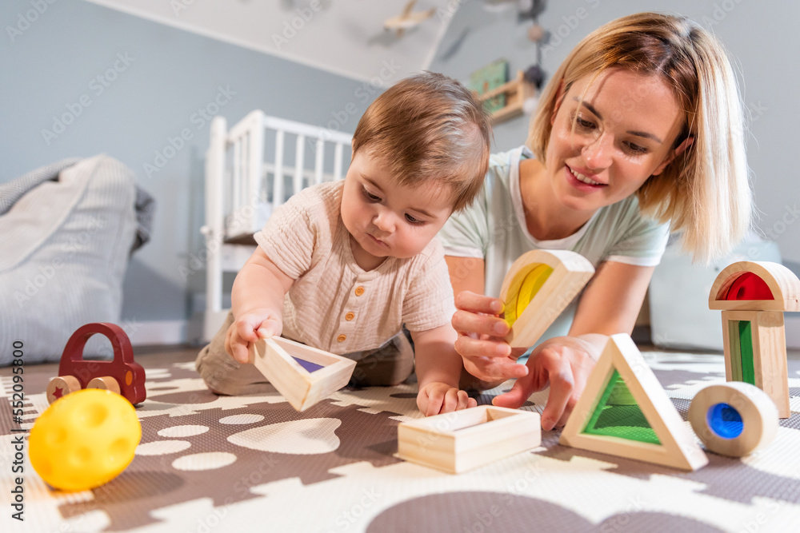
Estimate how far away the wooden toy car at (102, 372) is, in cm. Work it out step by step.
Edge pixels: (47, 388), (145, 388)
Physical size ≈ 13.7 cm
Size in the image = 145 - 47 = 98 px
Focal length ≈ 510 px
Distance from the camera = focal length * physical size / size in the image = 510 * 13.7 / 98 = 71.3 cm
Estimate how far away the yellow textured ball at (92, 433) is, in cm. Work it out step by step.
Edge pixels: (29, 439), (140, 439)
Physical size ≈ 8.9 cm
Size in the image = 140 - 29 = 111 px
Distance from the camera = focal length * physical size / size in the image = 510 * 8.9 / 111 = 40.9 cm
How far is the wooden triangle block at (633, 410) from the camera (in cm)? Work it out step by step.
Edge pixels: (561, 434), (707, 463)
Physical size ≈ 14.4 cm
Size in the image = sqrt((707 - 561)^2 + (463 - 434)^2) = 149 px
Distance from the camera = focal length * physical size / size in the image = 510 * 14.4 / 149 = 49.3 cm
